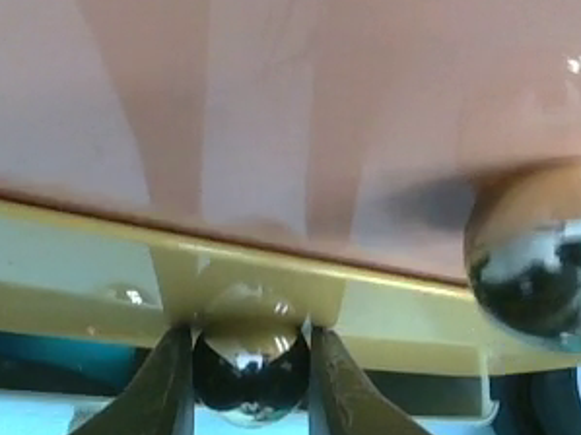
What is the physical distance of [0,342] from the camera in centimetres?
15.4

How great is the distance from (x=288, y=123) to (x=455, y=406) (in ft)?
0.54

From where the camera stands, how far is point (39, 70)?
0.208 feet

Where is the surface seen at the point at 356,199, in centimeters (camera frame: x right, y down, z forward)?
(0.8, -0.2, 8.9)

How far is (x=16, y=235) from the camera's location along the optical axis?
0.10 metres

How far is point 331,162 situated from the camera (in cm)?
8.0

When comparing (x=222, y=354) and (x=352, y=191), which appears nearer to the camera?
(x=352, y=191)

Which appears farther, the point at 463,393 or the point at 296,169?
the point at 463,393

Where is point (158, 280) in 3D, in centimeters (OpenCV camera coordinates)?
(-2.0, 1.0, 11.5)

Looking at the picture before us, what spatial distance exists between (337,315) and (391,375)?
0.253ft

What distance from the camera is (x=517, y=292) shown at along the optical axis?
0.08m

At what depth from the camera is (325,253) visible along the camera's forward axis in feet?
0.35

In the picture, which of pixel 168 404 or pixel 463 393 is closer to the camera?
pixel 168 404

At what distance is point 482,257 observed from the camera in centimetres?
8.2

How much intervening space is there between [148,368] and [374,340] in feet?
0.18

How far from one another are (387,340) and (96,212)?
0.264 ft

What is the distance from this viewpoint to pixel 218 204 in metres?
0.09

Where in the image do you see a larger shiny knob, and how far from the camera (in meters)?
(570, 251), 0.076 meters
